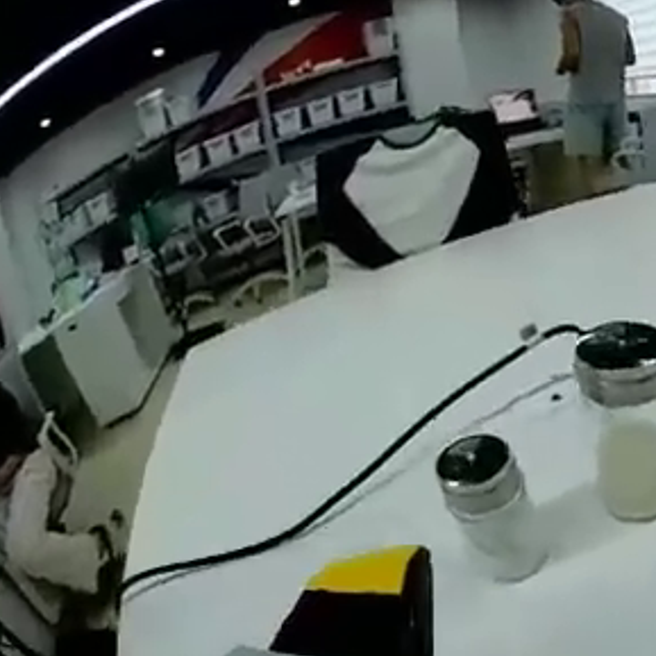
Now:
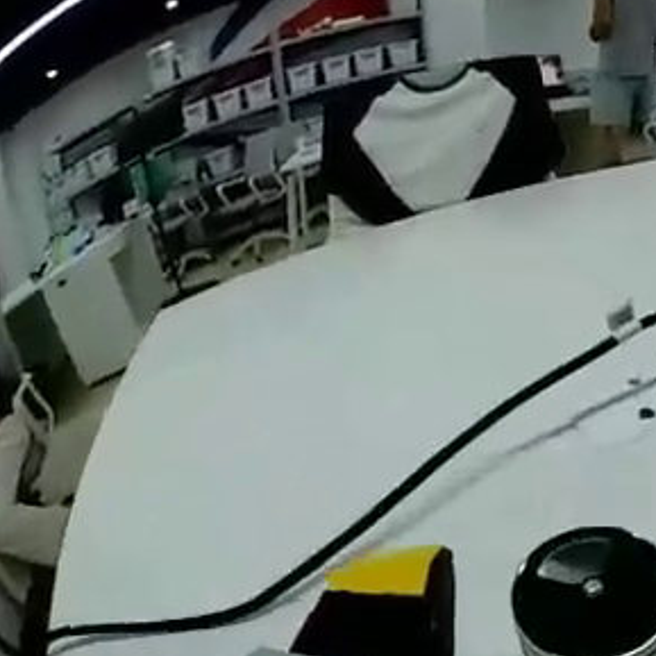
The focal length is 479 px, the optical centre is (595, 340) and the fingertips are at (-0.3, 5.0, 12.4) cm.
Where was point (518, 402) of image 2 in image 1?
[462, 394]
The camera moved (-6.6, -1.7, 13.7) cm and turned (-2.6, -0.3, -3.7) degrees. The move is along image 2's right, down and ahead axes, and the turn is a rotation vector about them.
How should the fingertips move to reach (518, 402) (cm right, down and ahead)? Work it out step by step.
Same point in image 1: (462, 394)
Lens distortion: too large to triangulate
Depth by eye ≈ 25.2 cm
Right of the camera = (x - centre x) * depth / focal length = (518 - 595) * 25.2 / 479 = -4.1 cm
Down from the camera = (y - centre y) * depth / focal length = (402 - 340) * 25.2 / 479 = 3.3 cm
From the fingertips = (right, down, depth) - fingertips = (-4.1, 3.3, 25.2) - (-0.3, 5.0, 12.4) = (-3.8, -1.7, 12.8) cm
Would the fingertips close on that exact spot? no
